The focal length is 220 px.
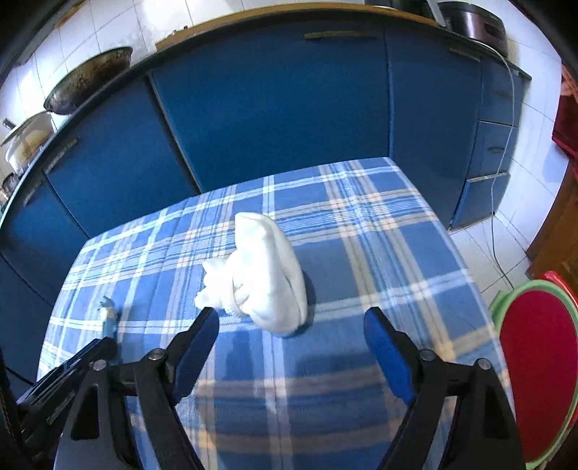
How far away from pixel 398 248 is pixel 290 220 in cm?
9.8

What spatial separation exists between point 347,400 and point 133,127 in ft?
1.67

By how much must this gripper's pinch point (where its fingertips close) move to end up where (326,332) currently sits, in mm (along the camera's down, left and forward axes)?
(14, -21, 0)

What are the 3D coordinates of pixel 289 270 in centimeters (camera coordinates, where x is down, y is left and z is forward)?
(1.0, 0.0, 11.4)

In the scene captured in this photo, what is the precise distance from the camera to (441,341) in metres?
0.10

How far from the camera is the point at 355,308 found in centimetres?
13.5

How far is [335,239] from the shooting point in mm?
175

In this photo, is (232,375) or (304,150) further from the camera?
(304,150)

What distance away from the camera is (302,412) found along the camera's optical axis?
10.0 centimetres

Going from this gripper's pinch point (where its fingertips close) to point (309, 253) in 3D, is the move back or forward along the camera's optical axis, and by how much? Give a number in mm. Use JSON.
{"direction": "forward", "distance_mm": 43}

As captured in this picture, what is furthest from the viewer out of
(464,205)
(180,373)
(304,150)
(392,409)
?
(464,205)

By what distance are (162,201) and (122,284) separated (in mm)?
300

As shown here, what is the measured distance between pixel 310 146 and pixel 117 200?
45.9cm

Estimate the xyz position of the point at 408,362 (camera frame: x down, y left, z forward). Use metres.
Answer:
(0.041, -0.044, 0.065)

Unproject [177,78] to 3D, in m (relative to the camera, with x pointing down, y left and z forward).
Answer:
(-0.303, 0.198, 0.263)

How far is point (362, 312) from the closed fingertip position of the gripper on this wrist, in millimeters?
46

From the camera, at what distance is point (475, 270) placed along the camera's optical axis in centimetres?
65.6

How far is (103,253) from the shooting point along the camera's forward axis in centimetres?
25.2

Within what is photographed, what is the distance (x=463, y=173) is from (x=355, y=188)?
671mm

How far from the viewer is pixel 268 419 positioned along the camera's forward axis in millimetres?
100

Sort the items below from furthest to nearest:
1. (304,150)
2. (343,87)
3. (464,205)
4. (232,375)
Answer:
(464,205)
(304,150)
(343,87)
(232,375)

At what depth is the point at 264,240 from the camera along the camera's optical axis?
0.356 feet

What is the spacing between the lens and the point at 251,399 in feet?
0.36

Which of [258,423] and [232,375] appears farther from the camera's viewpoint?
[232,375]

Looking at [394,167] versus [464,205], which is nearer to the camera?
[394,167]

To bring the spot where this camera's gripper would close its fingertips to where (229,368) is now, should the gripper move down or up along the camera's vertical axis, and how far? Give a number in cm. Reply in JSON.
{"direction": "down", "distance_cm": 3.9}

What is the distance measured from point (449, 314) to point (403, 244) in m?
0.07
